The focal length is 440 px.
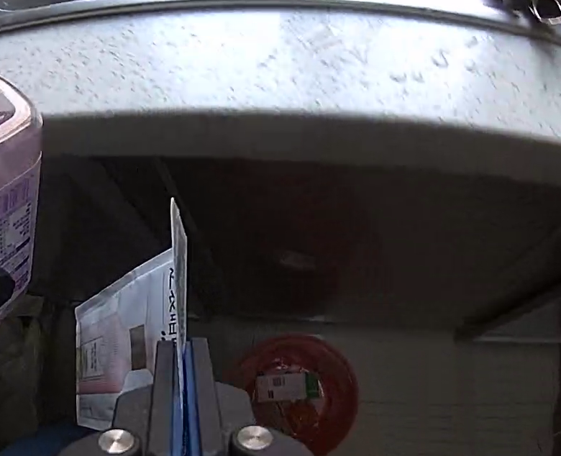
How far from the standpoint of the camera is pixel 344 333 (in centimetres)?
91.6

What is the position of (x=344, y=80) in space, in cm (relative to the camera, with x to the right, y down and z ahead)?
(3.8, -8.1, 23.5)

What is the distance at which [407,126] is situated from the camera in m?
0.227

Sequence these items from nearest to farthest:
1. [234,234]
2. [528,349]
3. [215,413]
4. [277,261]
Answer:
[215,413]
[234,234]
[277,261]
[528,349]

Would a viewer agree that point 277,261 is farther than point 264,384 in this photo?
No

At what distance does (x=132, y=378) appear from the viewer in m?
0.128

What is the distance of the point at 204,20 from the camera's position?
10.08 inches

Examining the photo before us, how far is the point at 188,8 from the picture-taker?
0.854 ft

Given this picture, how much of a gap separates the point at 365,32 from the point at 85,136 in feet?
0.599

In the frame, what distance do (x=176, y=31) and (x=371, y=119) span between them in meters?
0.133

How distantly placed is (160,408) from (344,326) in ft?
2.843

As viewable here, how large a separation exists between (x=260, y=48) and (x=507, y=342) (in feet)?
3.046

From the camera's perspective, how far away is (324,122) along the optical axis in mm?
229

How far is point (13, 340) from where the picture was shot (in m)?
0.711

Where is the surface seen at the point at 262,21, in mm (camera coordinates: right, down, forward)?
(-6, -129, 254)

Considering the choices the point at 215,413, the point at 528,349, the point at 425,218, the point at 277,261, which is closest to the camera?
the point at 215,413

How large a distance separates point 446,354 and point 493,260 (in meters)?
0.468

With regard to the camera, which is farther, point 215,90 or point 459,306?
point 459,306

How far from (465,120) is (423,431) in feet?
2.660

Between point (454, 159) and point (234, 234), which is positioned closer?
point (454, 159)

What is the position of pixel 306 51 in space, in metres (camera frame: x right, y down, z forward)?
(0.019, -0.103, 0.244)

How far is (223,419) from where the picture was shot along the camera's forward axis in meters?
0.088

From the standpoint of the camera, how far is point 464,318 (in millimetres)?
844
